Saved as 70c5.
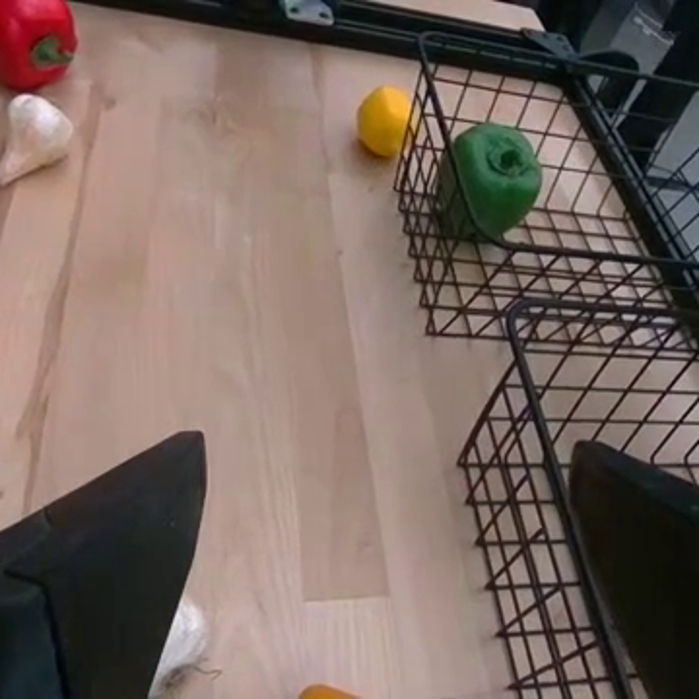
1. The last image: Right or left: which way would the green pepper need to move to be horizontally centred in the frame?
left
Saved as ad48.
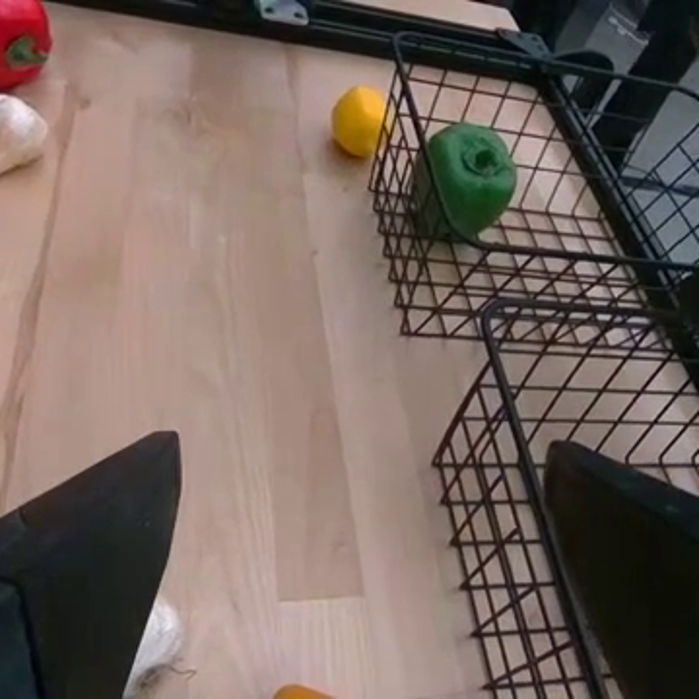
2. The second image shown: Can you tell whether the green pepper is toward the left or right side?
right
